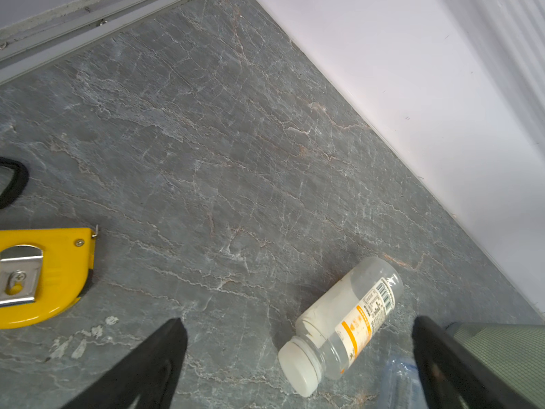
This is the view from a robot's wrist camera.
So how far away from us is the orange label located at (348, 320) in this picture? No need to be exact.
Its depth is about 8 inches.
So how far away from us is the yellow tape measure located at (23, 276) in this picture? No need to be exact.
Its depth is about 6 inches.
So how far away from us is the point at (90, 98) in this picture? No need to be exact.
Its depth is about 9 inches.
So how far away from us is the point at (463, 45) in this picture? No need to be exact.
Its depth is about 12 inches.
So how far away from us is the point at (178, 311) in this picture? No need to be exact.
Its depth is about 8 inches.
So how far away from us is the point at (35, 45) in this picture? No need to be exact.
Its depth is about 10 inches.
